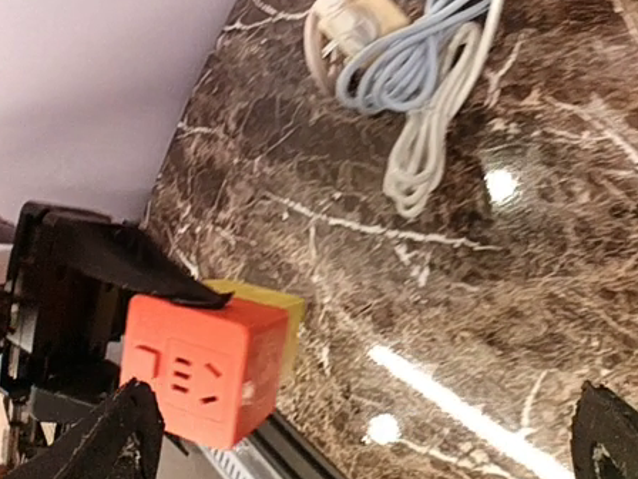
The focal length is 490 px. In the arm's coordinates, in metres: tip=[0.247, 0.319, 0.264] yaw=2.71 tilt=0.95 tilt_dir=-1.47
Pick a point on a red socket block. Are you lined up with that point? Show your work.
Red socket block: pixel (211, 364)
Going straight down, the gripper lands at: (600, 353)
Error right in the picture ≈ -0.110 m
Error up in the picture ≈ 0.004 m
Picture right, in the arm's axes = (cos(yaw), sin(yaw)) = (cos(2.71), sin(2.71)) = (-0.908, 0.418)
Picture up, in the arm's axes = (-sin(yaw), cos(yaw)) = (-0.418, -0.908)
Move = error right × picture right + error up × picture up = -0.110 × (-0.908, 0.418) + 0.004 × (-0.418, -0.908) = (0.098, -0.050) m
New position = tip + move = (0.247, 0.319) + (0.098, -0.050) = (0.345, 0.269) m
Length of the move = √(0.098² + (-0.050)²) = 0.110 m
Lined up (within 0.02 m)? 0.110 ≥ 0.02, so no
